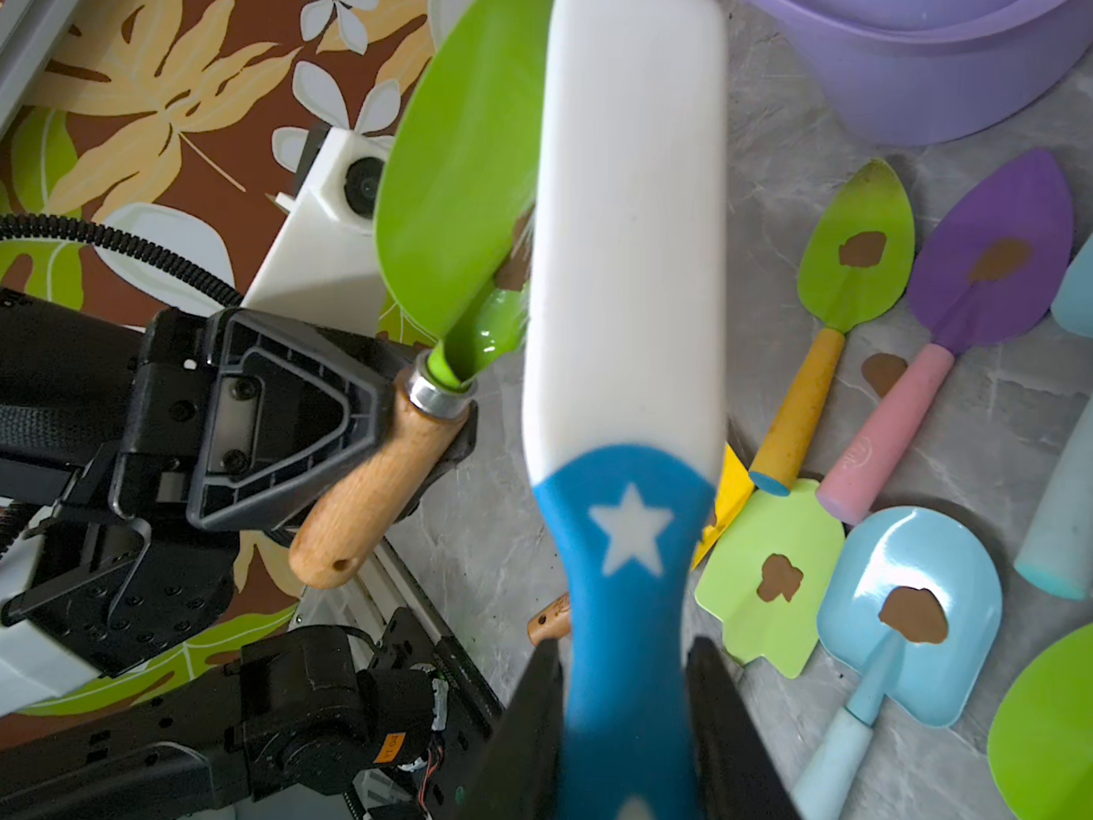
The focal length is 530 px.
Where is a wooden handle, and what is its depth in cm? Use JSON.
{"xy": [354, 514], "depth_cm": 15.7}
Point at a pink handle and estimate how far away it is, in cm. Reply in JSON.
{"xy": [855, 481], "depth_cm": 27.1}
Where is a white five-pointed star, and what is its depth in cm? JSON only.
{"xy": [633, 521], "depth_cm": 8.0}
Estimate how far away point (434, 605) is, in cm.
50.1
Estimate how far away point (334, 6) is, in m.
0.542
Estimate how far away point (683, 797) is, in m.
0.068
